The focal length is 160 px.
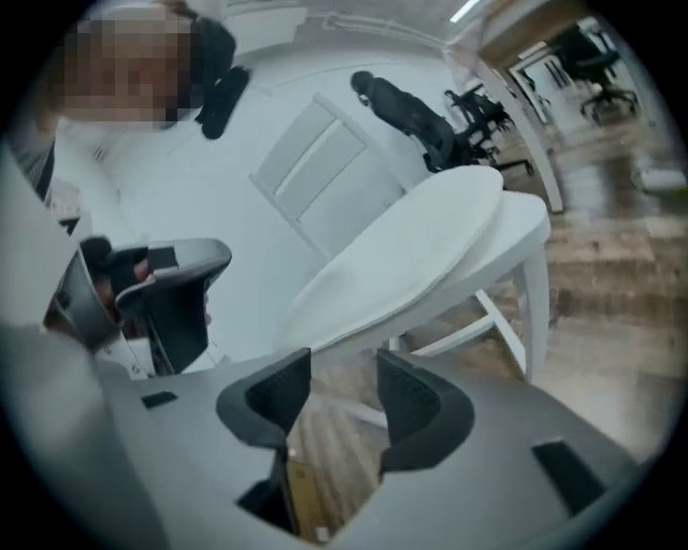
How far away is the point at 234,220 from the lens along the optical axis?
980 millimetres

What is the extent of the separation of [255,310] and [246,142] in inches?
51.97

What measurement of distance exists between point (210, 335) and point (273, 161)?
1.16 metres

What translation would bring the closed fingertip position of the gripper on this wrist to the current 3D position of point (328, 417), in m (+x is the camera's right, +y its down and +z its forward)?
(-0.059, 0.555, 0.454)

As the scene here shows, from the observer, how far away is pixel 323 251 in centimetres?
52.6

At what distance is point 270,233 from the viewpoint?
1060 millimetres

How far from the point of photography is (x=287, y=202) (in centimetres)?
46.8

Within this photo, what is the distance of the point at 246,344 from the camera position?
1.01 meters

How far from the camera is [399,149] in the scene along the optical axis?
1.37 meters

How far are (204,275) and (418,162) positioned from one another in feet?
6.56

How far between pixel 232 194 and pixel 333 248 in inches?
33.44

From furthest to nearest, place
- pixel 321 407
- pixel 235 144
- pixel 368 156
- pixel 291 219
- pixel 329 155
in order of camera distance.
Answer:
1. pixel 368 156
2. pixel 235 144
3. pixel 321 407
4. pixel 291 219
5. pixel 329 155

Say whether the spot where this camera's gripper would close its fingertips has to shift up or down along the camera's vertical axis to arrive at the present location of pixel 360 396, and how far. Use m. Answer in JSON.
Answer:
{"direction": "down", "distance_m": 0.437}

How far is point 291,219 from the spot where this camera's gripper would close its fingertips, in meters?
0.47

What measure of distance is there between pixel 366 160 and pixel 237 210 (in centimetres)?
113.9

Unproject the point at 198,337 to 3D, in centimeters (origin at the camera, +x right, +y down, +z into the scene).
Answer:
(-12.8, 5.5, 10.9)

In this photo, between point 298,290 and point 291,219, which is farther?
point 298,290

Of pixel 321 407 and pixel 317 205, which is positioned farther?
pixel 317 205

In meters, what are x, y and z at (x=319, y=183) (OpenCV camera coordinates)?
(-0.068, -0.262, 0.423)

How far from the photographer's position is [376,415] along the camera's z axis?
16.82 inches

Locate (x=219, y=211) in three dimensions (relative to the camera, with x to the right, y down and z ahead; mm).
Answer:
(-877, -454, 942)

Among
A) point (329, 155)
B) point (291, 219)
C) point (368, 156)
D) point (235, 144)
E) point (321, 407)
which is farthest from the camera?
point (368, 156)

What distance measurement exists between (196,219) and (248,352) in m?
1.03

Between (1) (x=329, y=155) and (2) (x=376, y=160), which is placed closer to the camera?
(1) (x=329, y=155)

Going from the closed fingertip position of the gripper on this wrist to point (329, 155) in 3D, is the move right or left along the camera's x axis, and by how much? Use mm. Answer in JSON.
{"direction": "left", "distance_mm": 32}

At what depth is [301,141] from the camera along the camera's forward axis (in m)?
0.38

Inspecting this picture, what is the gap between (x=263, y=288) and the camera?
1.05 metres
